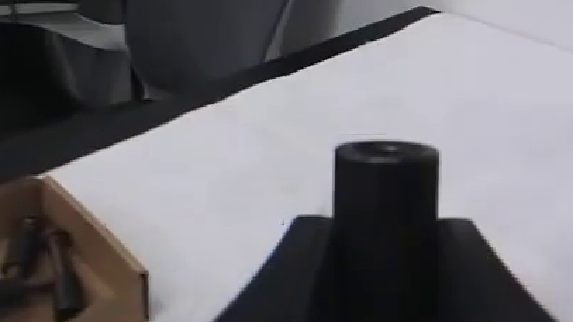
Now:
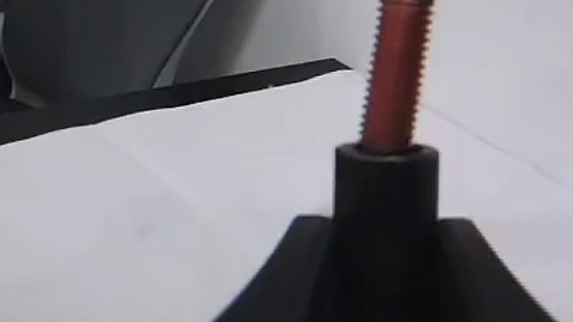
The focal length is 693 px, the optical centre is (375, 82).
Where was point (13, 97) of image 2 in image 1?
[146, 98]
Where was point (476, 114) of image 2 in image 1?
[570, 33]
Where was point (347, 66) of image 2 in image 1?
[435, 10]
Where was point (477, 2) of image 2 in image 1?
out of view
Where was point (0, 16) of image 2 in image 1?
[121, 27]
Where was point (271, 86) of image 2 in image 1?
[367, 42]
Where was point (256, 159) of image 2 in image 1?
[365, 109]
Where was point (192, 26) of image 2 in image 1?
[287, 2]
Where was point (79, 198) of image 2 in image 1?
[219, 164]
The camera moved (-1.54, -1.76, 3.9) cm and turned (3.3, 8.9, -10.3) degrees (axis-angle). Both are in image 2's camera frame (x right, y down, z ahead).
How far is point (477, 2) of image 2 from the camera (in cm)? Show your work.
In image 1: out of view, so can't triangulate
Estimated depth ~ 82.6 cm
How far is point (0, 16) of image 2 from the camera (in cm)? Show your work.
In image 1: (121, 27)
Lens distortion: small
Corrected for the turn = (121, 27) rotated by (-3.3, -8.9, 10.3) degrees = (4, 7)
Parallax in y = 7 - 16 = -9 px, too small to triangulate
Estimated depth ~ 121.5 cm
